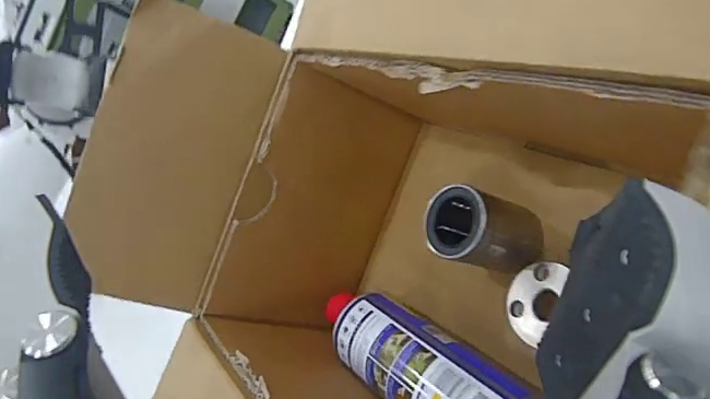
Question: What's the actual width across the short metal cylinder near (496, 226) in millimeters? Tell me briefly.
Answer: Probably around 47 mm.

Question: Figure out whether the box or the short metal cylinder near (496, 226) is nearer the camera. Tell me briefly.
Answer: The box.

Question: The short metal cylinder near (496, 226) — how long is it in millimeters? Tell me briefly.
Answer: Around 83 mm, longest side.

